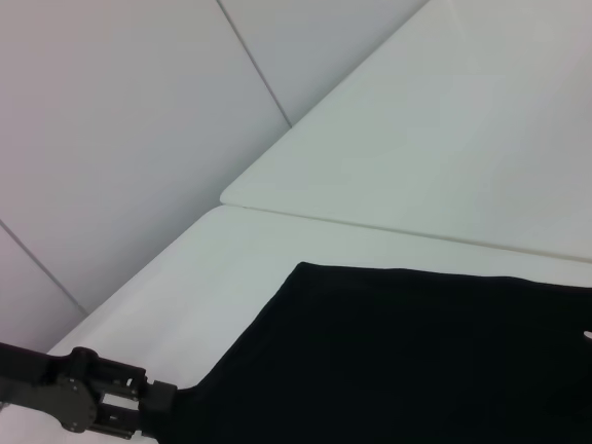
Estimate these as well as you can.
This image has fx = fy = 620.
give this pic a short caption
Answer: black cloth laid on a white surface
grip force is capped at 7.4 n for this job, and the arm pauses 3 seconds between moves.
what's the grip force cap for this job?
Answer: 7.4 n
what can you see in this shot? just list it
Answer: black cloth, white surface, pale panelled wall, dark gripper
What is the distance between the camera and the surface at (548, 140)? Tell me briefly.
Answer: Roughly 56.3 centimetres from the viewpoint.
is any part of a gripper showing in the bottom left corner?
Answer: yes, part of a dark gripper shows there.
